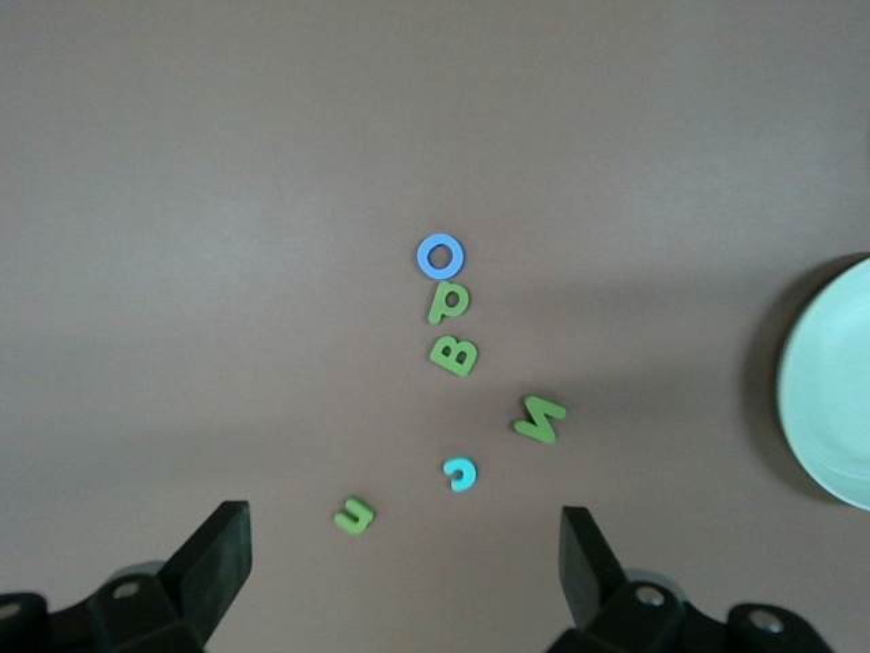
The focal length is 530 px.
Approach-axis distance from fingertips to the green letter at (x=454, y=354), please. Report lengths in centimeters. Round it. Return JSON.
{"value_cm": 23}
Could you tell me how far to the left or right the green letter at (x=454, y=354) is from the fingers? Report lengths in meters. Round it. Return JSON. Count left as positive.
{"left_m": -0.02}
